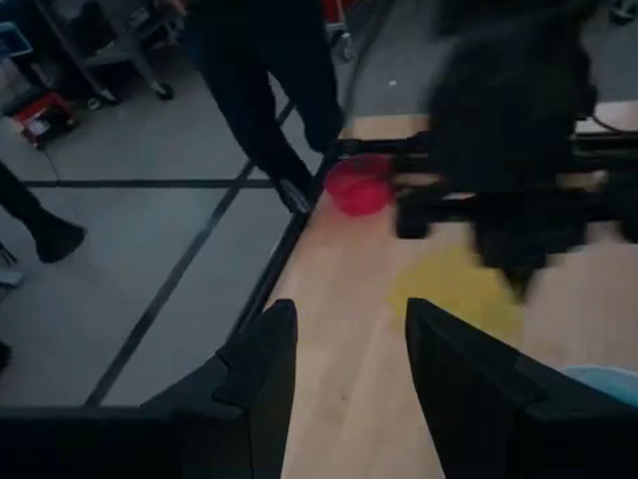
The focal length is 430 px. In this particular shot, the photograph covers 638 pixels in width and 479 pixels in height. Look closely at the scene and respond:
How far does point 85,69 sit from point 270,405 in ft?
13.080

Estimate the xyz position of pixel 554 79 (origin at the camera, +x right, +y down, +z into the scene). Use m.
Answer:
(0.113, -0.076, 0.205)

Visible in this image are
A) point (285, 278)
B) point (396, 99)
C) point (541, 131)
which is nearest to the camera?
point (541, 131)

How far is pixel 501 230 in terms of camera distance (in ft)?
0.942

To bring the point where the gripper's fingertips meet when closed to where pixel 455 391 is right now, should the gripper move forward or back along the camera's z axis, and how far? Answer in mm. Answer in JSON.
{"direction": "back", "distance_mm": 31}

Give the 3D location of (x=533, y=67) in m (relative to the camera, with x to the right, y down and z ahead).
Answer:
(0.103, -0.083, 0.207)

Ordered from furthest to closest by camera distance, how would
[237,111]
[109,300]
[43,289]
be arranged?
[43,289]
[109,300]
[237,111]

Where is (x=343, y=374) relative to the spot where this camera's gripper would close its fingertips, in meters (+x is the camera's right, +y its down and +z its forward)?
(0.021, 0.144, 0.413)

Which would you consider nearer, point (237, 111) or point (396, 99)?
point (237, 111)

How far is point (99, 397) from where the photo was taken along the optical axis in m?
1.531

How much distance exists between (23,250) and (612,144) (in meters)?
2.731

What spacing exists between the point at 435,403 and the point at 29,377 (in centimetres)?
205.4

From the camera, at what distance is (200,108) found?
3048 mm

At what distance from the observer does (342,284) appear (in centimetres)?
62.1

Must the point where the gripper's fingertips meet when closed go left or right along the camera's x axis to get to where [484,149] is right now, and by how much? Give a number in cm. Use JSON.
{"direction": "right", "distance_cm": 7.5}

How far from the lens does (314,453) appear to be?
18.37 inches

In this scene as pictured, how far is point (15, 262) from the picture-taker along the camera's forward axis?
228.3cm

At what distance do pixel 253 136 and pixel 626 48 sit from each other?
205.9 centimetres

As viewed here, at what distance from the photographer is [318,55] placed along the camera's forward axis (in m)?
1.043

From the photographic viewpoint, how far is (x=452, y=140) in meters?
0.224

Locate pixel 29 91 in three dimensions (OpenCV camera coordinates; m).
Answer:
(-2.268, -1.162, 3.323)

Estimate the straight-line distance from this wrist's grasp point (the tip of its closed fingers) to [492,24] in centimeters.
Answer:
20.4

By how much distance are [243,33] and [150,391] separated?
1196 mm

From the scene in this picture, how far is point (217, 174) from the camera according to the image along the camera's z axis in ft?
7.777

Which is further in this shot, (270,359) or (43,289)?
(43,289)

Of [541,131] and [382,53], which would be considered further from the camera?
[382,53]

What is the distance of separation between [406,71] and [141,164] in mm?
1737
